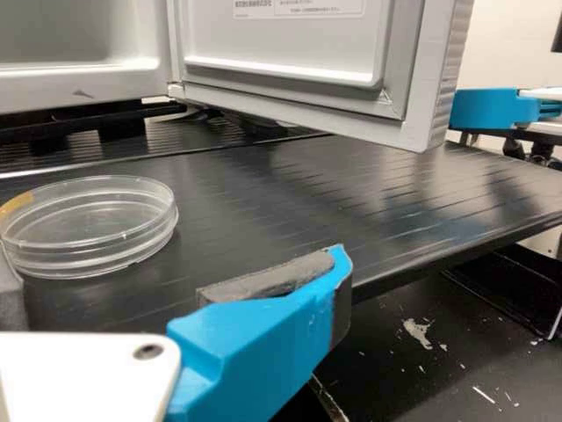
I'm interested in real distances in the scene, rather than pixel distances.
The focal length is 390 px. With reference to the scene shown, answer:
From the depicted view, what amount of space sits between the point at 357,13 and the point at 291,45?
2.82 inches

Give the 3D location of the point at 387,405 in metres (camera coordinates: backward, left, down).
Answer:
(-0.323, -0.089, 0.160)

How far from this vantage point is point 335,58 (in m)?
0.30

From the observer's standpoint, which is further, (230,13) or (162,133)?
(162,133)

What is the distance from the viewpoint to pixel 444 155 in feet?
1.34

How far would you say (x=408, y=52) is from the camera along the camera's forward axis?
0.25 m

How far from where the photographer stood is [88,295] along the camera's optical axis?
18.5 centimetres

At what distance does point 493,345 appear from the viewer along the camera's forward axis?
0.39 meters

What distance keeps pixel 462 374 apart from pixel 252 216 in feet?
0.81

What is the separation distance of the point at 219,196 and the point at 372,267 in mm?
135

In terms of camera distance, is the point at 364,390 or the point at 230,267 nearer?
the point at 230,267

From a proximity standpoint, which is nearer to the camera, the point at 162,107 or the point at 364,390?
the point at 364,390

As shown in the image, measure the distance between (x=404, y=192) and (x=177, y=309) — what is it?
203 millimetres

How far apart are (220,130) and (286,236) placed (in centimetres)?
30.3

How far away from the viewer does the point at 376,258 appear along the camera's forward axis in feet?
0.72

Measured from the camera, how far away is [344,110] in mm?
308

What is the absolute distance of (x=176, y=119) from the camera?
1.872ft

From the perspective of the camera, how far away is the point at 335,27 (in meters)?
0.29

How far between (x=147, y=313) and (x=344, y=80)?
0.688 feet

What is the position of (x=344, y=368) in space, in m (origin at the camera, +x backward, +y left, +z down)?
(-0.357, -0.060, 0.144)

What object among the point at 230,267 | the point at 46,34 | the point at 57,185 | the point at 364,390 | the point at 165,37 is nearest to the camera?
the point at 230,267

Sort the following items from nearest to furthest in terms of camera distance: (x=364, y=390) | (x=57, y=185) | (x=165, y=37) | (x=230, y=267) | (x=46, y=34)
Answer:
1. (x=230, y=267)
2. (x=57, y=185)
3. (x=364, y=390)
4. (x=165, y=37)
5. (x=46, y=34)

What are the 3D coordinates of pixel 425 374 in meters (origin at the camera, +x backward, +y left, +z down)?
(-0.353, -0.131, 0.147)
